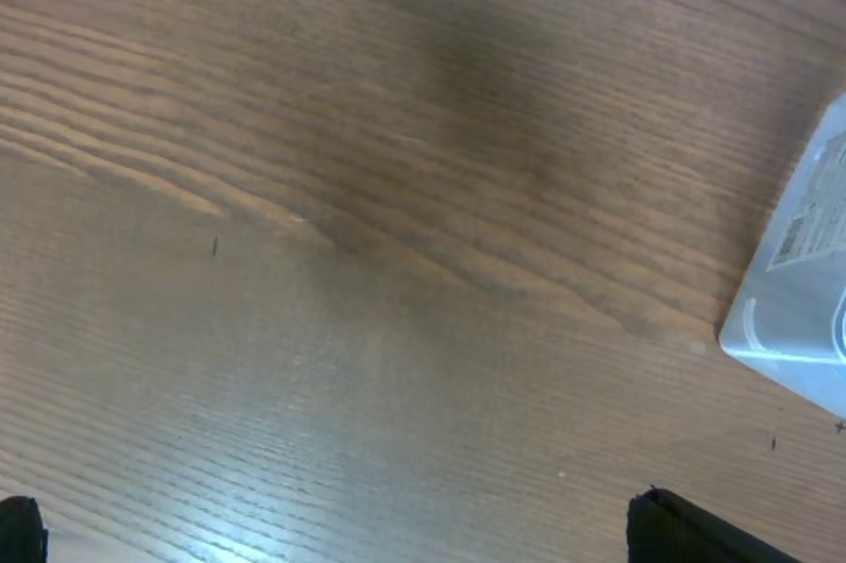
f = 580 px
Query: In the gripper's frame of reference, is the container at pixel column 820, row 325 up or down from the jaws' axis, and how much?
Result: Down 3.4 cm
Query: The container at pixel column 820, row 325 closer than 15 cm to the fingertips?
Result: No
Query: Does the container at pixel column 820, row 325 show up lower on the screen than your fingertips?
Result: No
